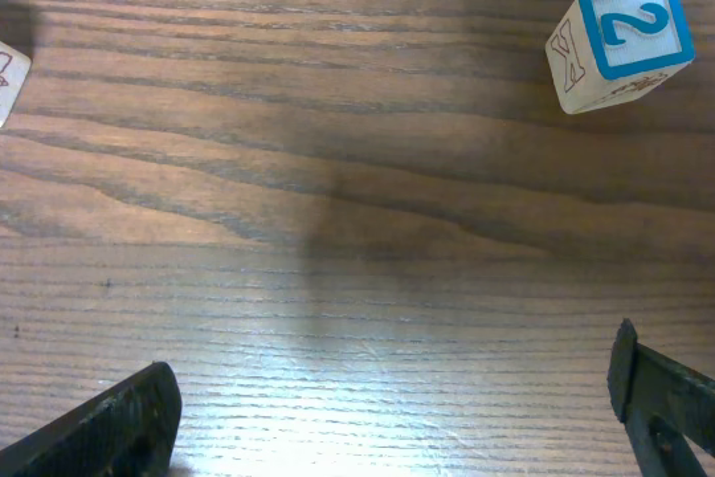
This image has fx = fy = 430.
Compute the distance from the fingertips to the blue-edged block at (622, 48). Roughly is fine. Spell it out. Twelve centimetres
